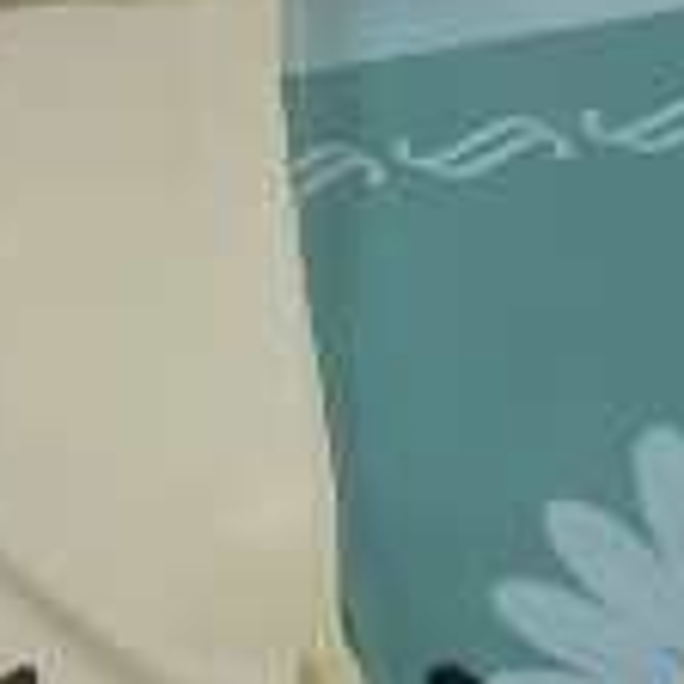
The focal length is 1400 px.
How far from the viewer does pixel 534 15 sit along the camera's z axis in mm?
278

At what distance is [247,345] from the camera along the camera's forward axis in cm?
30.1

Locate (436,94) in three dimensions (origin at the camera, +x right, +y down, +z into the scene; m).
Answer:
(0.019, -0.049, 0.284)

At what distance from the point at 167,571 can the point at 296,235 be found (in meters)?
0.08

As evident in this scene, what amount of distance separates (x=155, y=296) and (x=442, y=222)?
6.4 cm

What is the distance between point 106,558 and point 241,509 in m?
0.04

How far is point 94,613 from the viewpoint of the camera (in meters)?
0.32

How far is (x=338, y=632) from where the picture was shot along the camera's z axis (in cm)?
30.4

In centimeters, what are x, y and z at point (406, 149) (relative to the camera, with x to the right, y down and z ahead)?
(1.3, -3.9, 28.7)

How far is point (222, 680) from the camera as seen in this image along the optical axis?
0.31 metres

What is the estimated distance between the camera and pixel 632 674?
29.7cm

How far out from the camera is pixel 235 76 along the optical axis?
291 millimetres

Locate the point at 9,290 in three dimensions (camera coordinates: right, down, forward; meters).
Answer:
(-0.074, -0.012, 0.309)

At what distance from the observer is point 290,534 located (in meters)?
0.30

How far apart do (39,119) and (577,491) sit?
139 millimetres

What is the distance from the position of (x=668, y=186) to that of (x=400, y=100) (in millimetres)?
55

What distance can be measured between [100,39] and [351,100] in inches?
2.17

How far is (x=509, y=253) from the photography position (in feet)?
0.94
